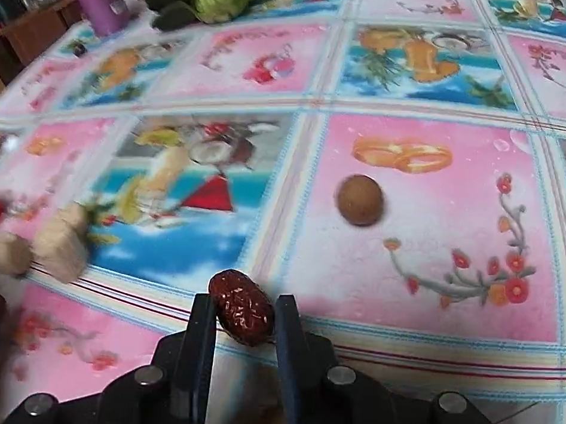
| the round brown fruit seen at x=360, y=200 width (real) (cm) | 2.2 |
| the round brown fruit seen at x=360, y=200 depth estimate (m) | 0.148 |
